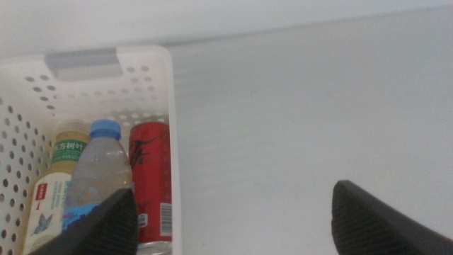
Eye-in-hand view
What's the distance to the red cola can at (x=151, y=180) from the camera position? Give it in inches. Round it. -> It's about 13 in away.
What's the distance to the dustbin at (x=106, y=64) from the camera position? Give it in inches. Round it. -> It's about 13 in away.
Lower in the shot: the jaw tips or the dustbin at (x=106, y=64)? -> In the shot, the jaw tips appear lower than the dustbin at (x=106, y=64).
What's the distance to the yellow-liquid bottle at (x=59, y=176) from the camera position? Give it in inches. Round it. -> It's about 14 in away.
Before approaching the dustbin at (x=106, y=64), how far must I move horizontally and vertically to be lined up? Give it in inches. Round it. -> Roughly 5 in to the left and 1 in up.
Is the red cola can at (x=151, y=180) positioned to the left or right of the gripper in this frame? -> Left.
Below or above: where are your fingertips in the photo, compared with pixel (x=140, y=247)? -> The fingertips appear above pixel (x=140, y=247) in the photo.
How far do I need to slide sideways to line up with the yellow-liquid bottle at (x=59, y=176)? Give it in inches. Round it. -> Around 7 in to the left.
